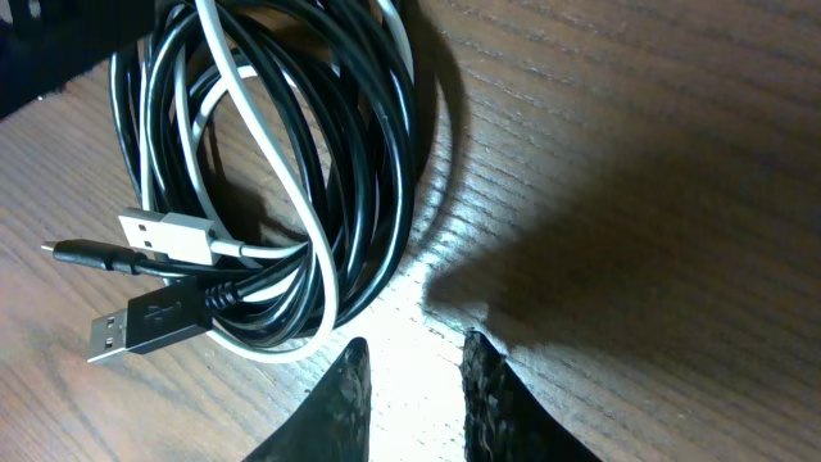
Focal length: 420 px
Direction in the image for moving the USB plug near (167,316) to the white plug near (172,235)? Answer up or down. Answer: up
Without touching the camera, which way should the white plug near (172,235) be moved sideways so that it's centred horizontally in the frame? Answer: right
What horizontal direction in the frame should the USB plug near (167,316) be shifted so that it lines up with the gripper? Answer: right
